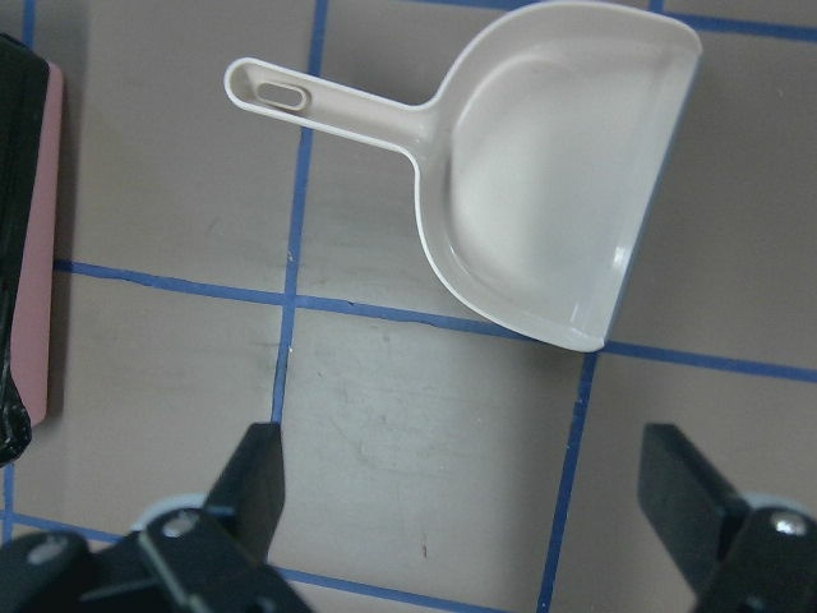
Can the hand, opened 1 cm, get around the dustpan handle?
No.
Compute the real length of the dustpan handle.
It comes to about 15.2 cm.
What is the distance between the camera and the dustpan handle?
It's 39.4 cm away.
